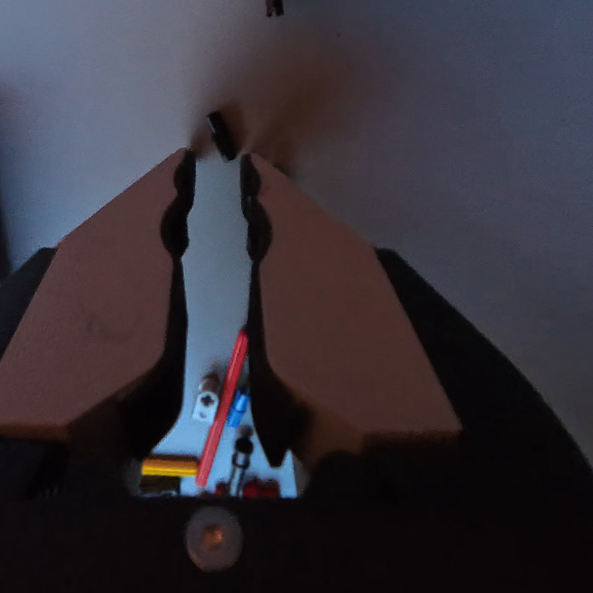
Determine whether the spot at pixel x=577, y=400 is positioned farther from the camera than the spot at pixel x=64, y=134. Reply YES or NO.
YES
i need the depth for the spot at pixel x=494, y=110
5.9 in
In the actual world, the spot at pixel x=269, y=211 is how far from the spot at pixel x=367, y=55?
2.8 in
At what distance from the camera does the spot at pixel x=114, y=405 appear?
2.7 in
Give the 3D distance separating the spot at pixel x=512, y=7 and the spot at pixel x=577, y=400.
5.3 in
